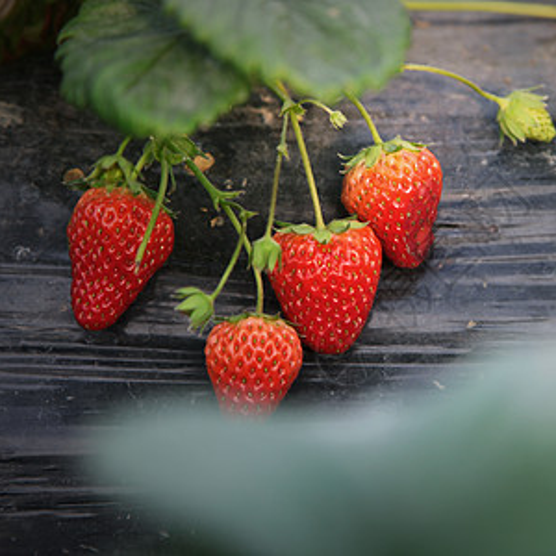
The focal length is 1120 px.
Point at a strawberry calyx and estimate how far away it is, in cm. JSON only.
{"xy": [325, 230], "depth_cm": 34.7}
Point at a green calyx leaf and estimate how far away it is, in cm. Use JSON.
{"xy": [379, 152], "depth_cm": 36.0}
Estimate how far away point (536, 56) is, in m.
0.457
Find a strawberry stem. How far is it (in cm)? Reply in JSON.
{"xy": [301, 147], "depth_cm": 35.5}
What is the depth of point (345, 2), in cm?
29.2
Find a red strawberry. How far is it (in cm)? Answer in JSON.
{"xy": [113, 252], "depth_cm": 34.5}
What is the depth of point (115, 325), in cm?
36.3
